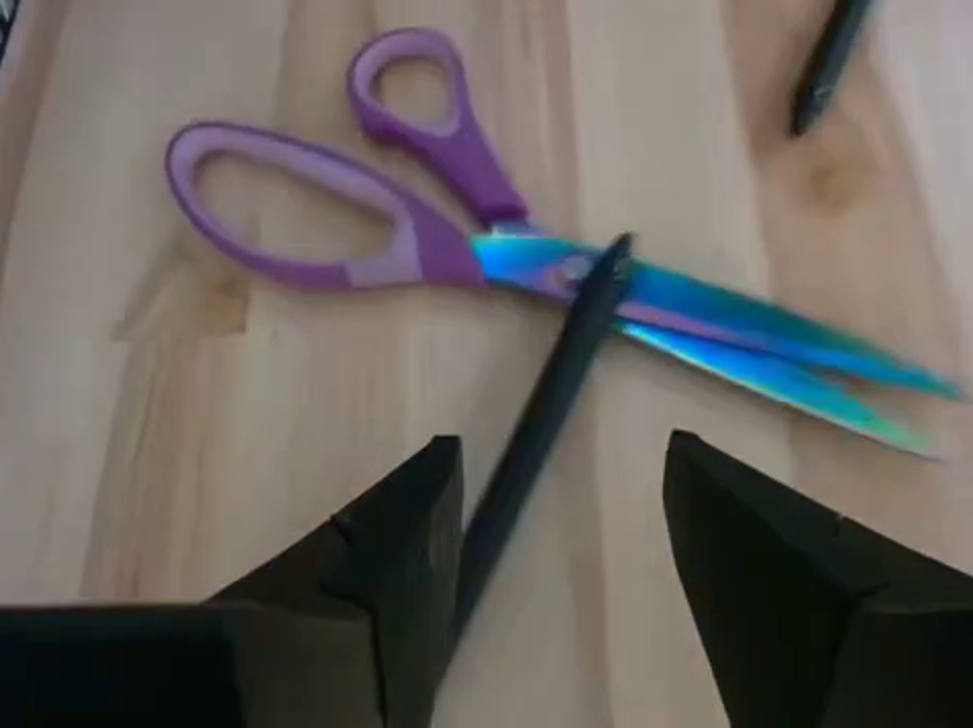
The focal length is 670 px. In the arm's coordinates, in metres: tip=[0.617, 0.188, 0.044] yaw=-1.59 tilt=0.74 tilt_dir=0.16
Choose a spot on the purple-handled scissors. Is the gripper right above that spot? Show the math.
Purple-handled scissors: at (474, 251)
Spot straight below the gripper: (594, 511)
Offset right in the picture ~ -0.027 m
Offset up in the picture ~ 0.064 m
Picture right, in the arm's axes = (cos(yaw), sin(yaw)) = (cos(-1.59), sin(-1.59)) = (-0.019, -1.000)
Picture up, in the arm's axes = (-sin(yaw), cos(yaw)) = (1.000, -0.019)
Move = offset right * picture right + offset up * picture up = -0.027 * (-0.019, -1.000) + 0.064 * (1.000, -0.019) = (0.065, 0.026) m
Target = tip + move = (0.617, 0.188) + (0.065, 0.026) = (0.682, 0.214) m
Distance to move = sqrt(0.065**2 + 0.026**2) = 0.070 m
Lined up (within 0.02 m)? 0.070 >= 0.02, so no
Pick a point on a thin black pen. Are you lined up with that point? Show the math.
Thin black pen: at (547, 435)
Spot straight below the gripper: (594, 511)
Offset right in the picture ~ -0.009 m
Offset up in the picture ~ 0.017 m
Picture right, in the arm's axes = (cos(yaw), sin(yaw)) = (cos(-1.59), sin(-1.59)) = (-0.019, -1.000)
Picture up, in the arm's axes = (-sin(yaw), cos(yaw)) = (1.000, -0.019)
Move = offset right * picture right + offset up * picture up = -0.009 * (-0.019, -1.000) + 0.017 * (1.000, -0.019) = (0.017, 0.009) m
Target = tip + move = (0.617, 0.188) + (0.017, 0.009) = (0.634, 0.197) m
Distance to move = sqrt(0.017**2 + 0.009**2) = 0.019 m
Lined up (within 0.02 m)? 0.019 < 0.02, so yes
